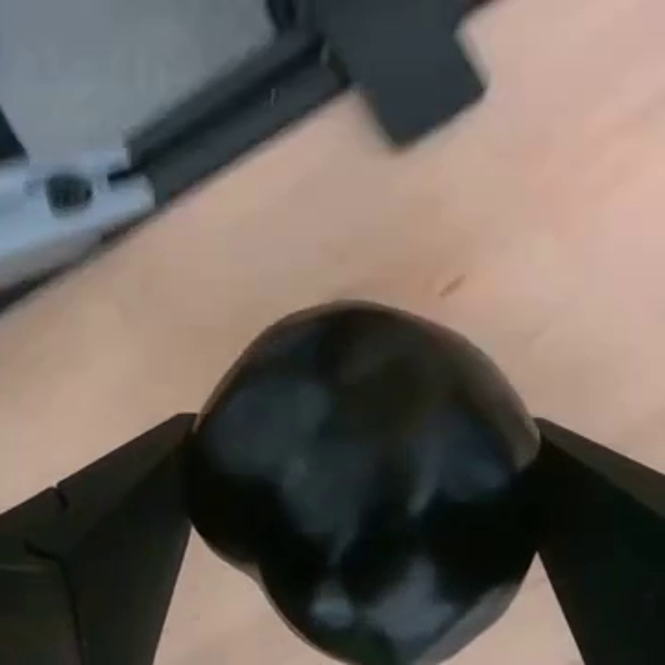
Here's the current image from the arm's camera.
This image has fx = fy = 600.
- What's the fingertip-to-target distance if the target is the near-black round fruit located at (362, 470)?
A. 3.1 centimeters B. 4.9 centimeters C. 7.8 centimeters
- A
